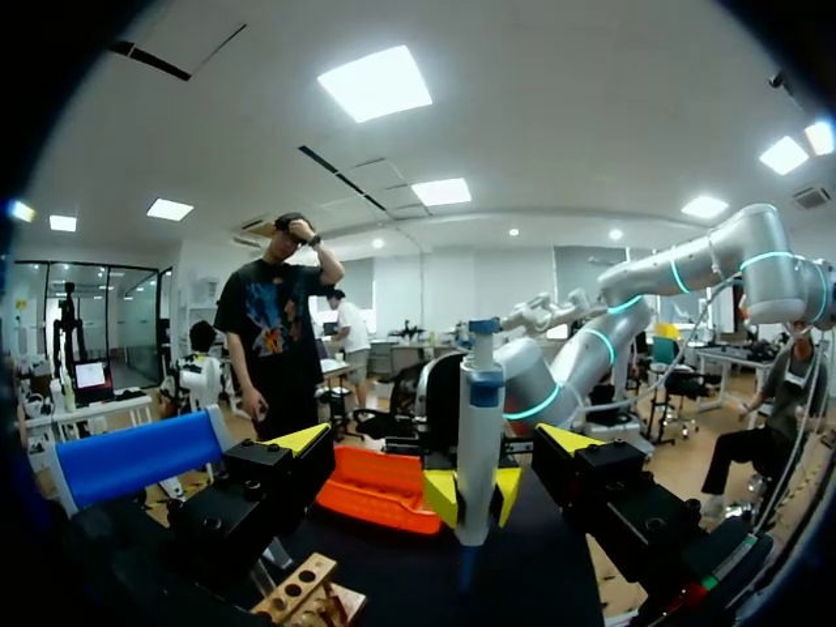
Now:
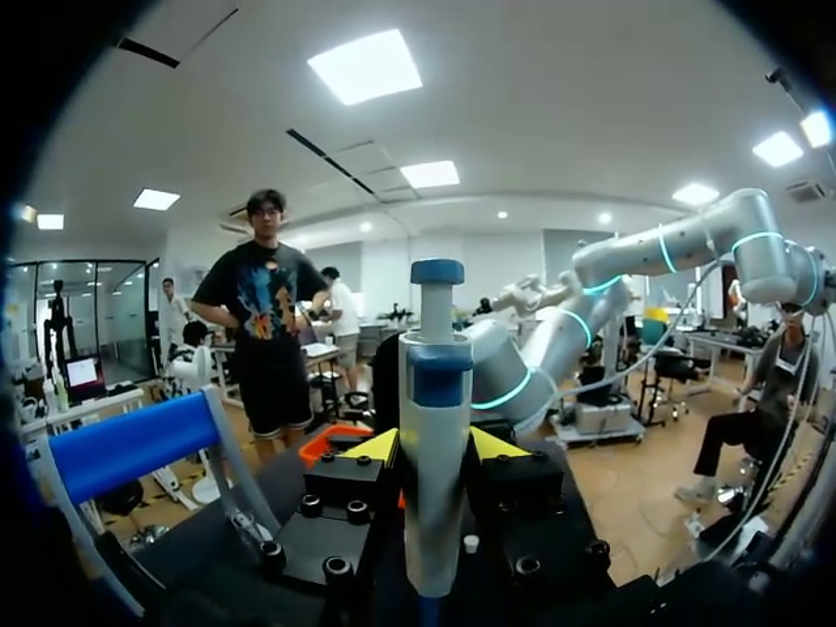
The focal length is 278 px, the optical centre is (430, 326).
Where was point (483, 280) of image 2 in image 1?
[493, 297]
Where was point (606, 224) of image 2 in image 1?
[617, 240]
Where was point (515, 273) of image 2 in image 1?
[525, 291]
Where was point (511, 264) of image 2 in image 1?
[521, 281]
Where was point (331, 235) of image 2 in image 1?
[343, 251]
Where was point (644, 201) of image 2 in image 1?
[654, 216]
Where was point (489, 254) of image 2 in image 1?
[500, 271]
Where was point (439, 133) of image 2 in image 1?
[450, 151]
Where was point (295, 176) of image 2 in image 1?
[307, 193]
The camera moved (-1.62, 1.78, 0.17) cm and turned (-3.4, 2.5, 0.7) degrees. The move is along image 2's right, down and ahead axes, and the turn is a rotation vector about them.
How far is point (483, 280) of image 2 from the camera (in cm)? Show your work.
Same point in image 1: (493, 297)
Lens distortion: small
Without the rotation = (493, 297) rotated by (3.4, -2.5, -0.7) degrees = (480, 280)
Disparity in x = 480 - 483 = -3 px, too small to triangulate
Estimated depth ≈ 508.7 cm
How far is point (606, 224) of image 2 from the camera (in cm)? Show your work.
Same point in image 1: (617, 240)
Lens distortion: too large to triangulate
Estimated depth ≈ 405.1 cm
